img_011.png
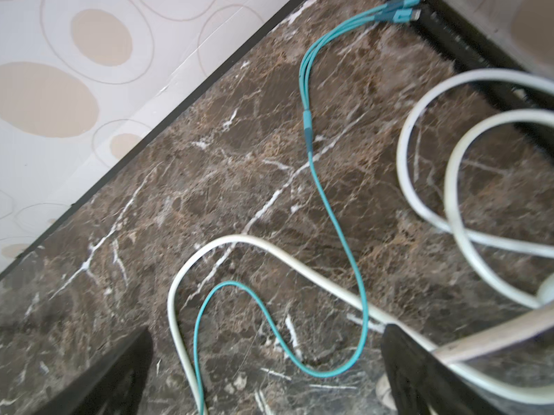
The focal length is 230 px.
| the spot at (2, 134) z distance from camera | 280 mm |
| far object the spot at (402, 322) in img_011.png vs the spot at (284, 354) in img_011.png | the spot at (284, 354) in img_011.png |
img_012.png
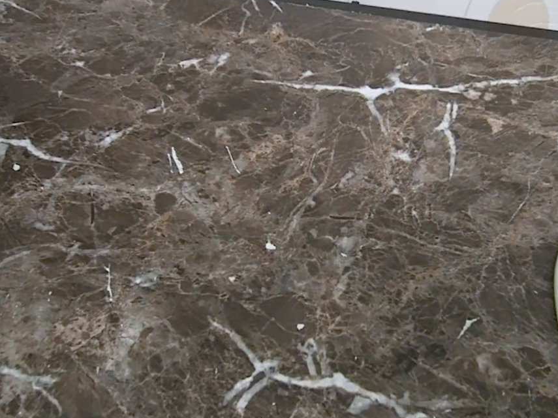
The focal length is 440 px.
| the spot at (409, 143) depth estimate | 324 mm |
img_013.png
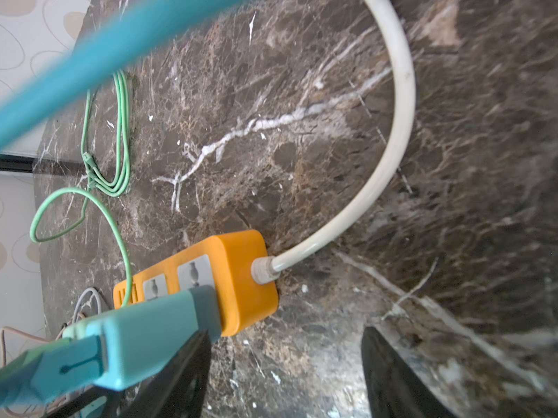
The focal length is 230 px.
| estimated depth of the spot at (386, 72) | 101 mm |
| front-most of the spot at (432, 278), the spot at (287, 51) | the spot at (432, 278) |
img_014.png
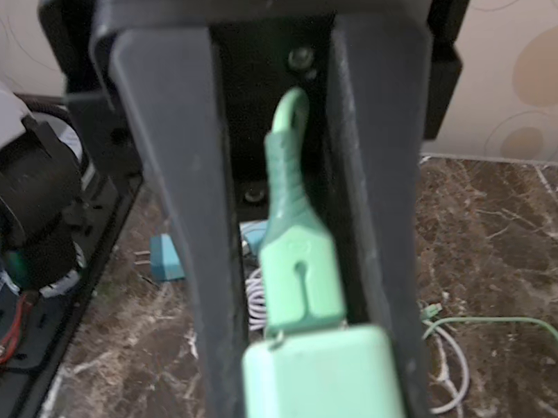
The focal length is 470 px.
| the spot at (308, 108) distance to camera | 114 mm |
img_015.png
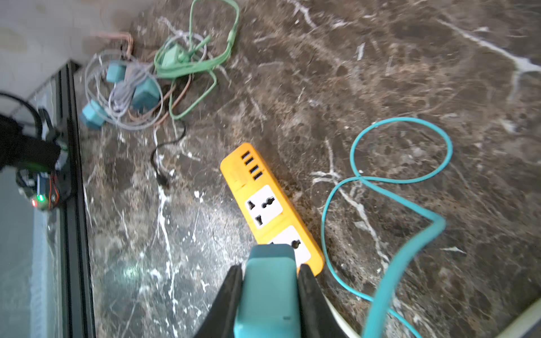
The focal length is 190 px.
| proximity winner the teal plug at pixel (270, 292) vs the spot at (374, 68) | the teal plug at pixel (270, 292) |
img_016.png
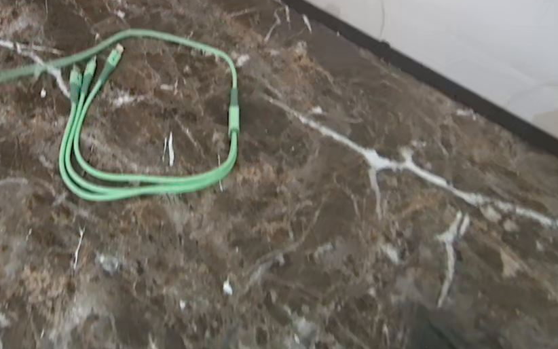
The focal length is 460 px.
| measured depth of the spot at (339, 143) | 384 mm |
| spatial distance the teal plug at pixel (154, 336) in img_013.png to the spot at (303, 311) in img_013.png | 71 mm |
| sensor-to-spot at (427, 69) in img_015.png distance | 224 mm |
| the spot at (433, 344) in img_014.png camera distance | 419 mm |
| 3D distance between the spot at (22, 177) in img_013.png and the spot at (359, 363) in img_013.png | 894 mm |
